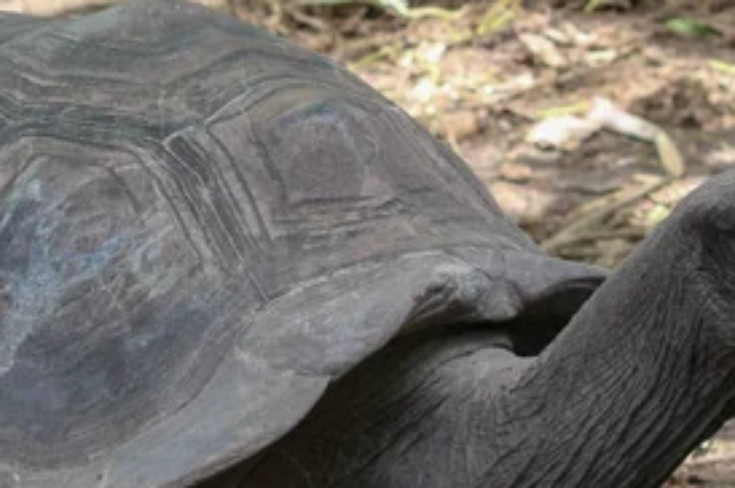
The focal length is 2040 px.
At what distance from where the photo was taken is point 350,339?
83.5 inches

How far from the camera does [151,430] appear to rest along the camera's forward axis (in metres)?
2.13

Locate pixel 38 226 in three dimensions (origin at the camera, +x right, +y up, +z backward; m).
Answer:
(-0.37, 0.02, -2.29)

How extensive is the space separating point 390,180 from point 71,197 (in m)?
0.38

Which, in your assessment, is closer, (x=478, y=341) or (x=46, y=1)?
(x=478, y=341)

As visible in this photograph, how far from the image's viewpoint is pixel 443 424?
2.22m

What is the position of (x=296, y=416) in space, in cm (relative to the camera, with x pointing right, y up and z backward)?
(-7, -17, -205)

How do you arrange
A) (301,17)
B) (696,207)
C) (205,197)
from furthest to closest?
(301,17)
(205,197)
(696,207)

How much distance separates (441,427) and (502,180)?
6.44 feet

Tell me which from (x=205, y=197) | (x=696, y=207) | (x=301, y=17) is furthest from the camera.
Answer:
(x=301, y=17)

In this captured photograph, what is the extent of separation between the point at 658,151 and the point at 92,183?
2099mm

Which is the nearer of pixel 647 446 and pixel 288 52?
pixel 647 446

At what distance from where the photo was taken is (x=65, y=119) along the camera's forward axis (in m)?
2.40

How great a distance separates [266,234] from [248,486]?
0.28 meters

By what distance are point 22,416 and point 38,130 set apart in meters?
0.38

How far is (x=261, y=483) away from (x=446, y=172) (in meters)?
0.51

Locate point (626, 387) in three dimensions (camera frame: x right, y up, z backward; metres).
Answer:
(0.25, -0.14, -2.04)

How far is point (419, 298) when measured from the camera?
7.12 feet

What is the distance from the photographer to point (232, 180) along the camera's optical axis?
2.31 metres

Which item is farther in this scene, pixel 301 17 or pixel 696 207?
pixel 301 17

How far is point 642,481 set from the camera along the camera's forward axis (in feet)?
6.92

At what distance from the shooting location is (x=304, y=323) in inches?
85.0

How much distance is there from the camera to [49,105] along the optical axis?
7.96 ft
